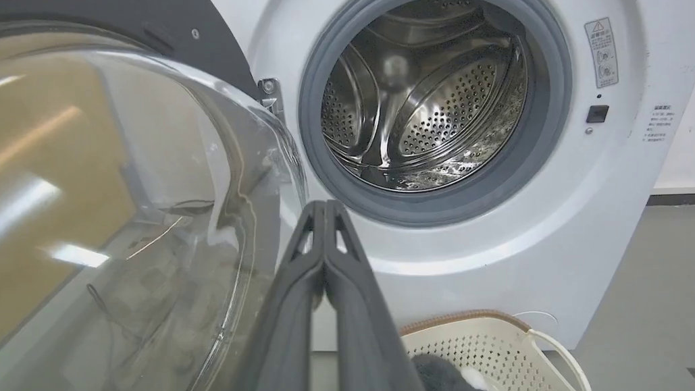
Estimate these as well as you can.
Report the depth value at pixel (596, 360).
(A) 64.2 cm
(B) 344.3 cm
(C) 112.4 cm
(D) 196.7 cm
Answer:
(A)
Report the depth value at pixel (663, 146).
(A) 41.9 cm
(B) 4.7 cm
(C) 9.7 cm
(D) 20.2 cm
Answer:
(A)
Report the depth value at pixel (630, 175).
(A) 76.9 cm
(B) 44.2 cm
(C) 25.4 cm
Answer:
(B)
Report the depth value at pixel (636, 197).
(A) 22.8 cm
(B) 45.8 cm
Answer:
(B)
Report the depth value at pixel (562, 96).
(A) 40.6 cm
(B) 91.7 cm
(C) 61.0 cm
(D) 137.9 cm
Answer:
(A)
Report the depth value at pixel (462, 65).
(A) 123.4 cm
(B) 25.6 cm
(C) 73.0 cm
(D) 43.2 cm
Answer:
(C)
